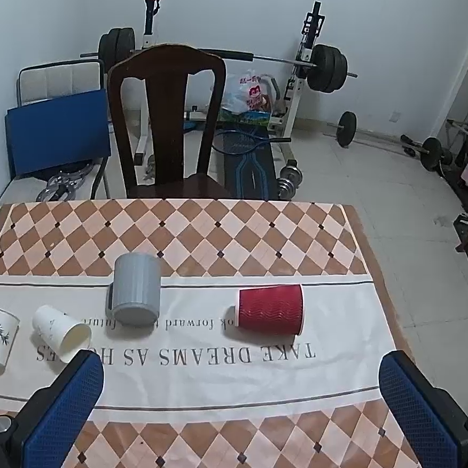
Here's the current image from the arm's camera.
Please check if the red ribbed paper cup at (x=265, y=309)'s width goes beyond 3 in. yep
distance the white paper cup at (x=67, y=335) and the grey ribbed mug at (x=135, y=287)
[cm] approx. 13.6 cm
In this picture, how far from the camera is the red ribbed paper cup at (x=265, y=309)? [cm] approx. 51.5 cm
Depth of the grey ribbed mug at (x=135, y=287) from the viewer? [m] approx. 0.489 m
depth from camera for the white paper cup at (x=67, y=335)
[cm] approx. 45.0 cm
